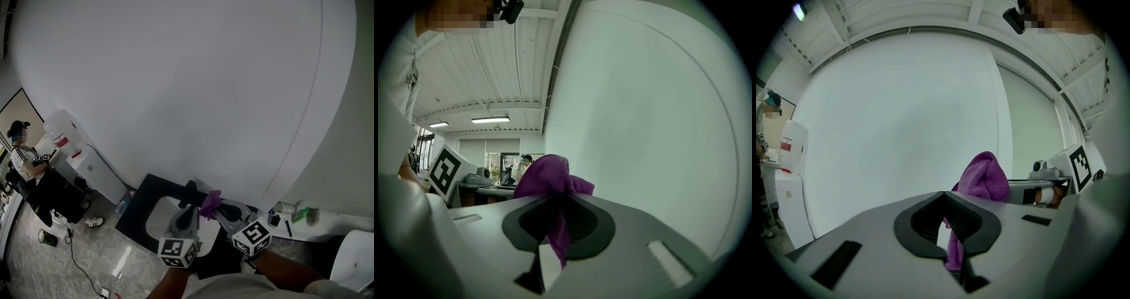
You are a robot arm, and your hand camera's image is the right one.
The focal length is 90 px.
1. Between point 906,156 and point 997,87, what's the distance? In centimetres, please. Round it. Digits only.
67
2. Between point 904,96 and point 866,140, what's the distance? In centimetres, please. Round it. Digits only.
29
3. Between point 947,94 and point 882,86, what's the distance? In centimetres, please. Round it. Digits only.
40
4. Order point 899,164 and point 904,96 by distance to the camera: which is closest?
point 899,164
